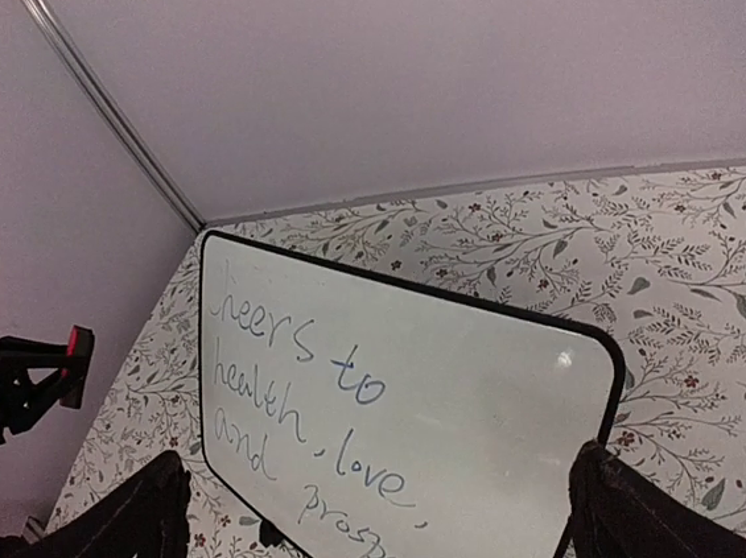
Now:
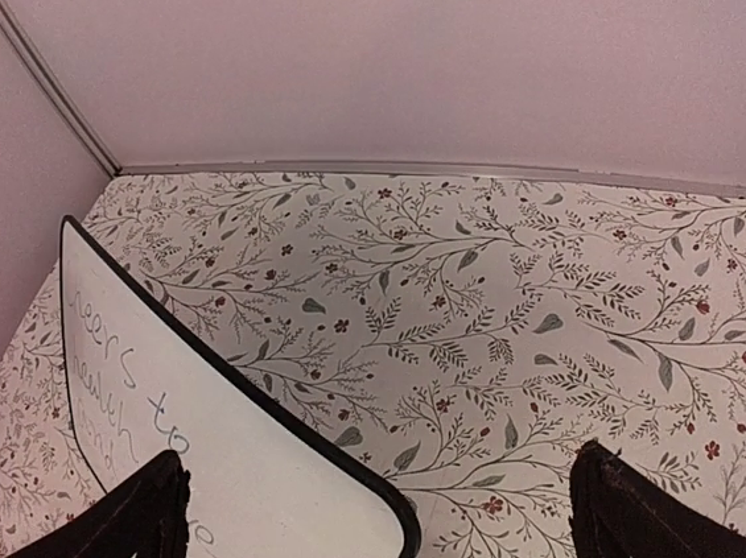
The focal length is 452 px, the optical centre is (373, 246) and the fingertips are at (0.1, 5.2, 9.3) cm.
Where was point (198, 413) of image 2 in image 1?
[400, 347]
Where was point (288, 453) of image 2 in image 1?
[506, 339]
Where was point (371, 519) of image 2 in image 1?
[584, 363]
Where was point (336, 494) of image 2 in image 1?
[549, 357]
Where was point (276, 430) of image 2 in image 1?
[492, 322]
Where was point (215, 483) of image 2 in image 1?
[415, 411]
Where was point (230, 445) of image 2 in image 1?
[439, 361]
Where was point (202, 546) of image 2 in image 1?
[386, 499]
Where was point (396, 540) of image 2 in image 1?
[607, 374]
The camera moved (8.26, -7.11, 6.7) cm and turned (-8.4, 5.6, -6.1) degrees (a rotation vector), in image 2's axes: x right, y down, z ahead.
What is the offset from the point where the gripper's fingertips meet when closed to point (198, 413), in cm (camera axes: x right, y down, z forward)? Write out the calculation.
Match in image 1: (400, 347)
Lens distortion: too large to triangulate
Estimated depth ≈ 22.8 cm
Right of the camera ≈ -9.8 cm
Down from the camera ≈ 9.3 cm
From the fingertips = (right, down, depth) - fingertips = (-9.8, 9.3, 22.8) - (0.1, 5.2, 9.3) = (-9.9, 4.1, 13.5) cm
If I closed now, would that point be between the fingertips? no
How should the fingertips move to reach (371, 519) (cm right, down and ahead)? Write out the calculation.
Match in image 1: (584, 363)
Lens distortion: too large to triangulate
Estimated depth ≈ 15.8 cm
Right of the camera ≈ -0.1 cm
Down from the camera ≈ 10.9 cm
From the fingertips = (right, down, depth) - fingertips = (-0.1, 10.9, 15.8) - (0.1, 5.2, 9.3) = (-0.2, 5.7, 6.5) cm
If I closed now, would that point be between the fingertips? no
